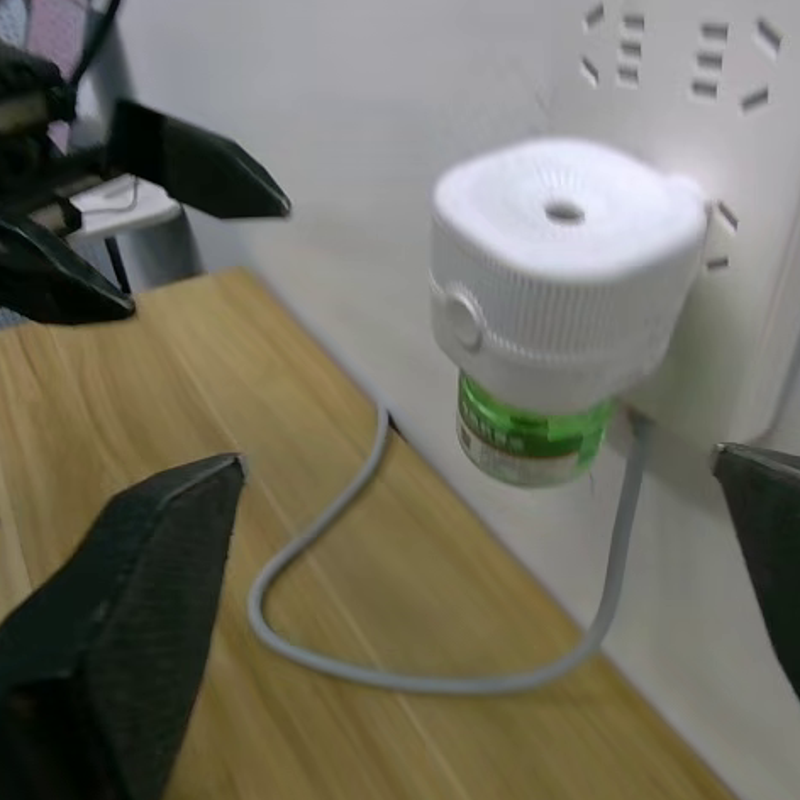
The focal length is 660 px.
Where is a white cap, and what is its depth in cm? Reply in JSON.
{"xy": [566, 244], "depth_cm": 13.6}
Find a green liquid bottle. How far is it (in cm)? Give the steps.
Position in the image: (524, 448)
Endpoints: (460, 424), (598, 449)
Size in the image = sqrt((598 - 460)**2 + (449 - 424)**2) = 140 px
True size ~ 3.8 cm
Depth = focal length * true size / size in the image = 660 * 3.8 / 140 = 17.9 cm
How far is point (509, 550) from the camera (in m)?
0.38
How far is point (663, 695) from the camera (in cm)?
30.3
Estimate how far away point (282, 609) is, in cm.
34.9
